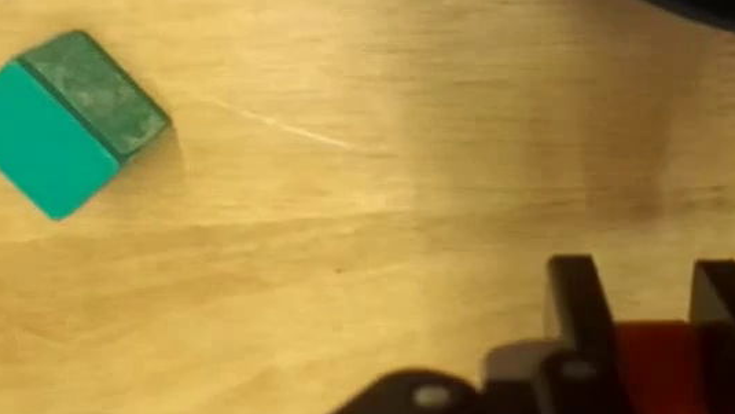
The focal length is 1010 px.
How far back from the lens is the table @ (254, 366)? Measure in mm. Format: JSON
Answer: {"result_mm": 290}
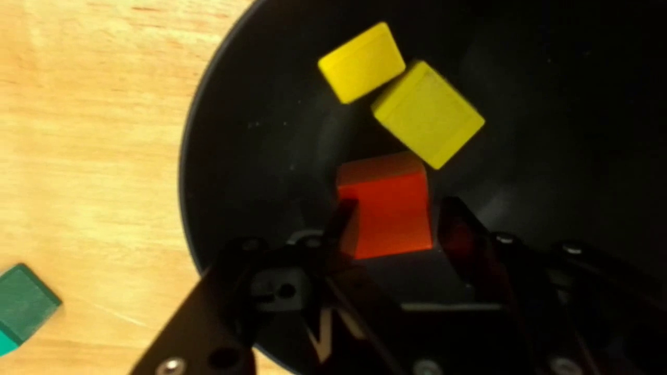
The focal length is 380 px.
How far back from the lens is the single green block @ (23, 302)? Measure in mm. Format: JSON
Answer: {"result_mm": 200}
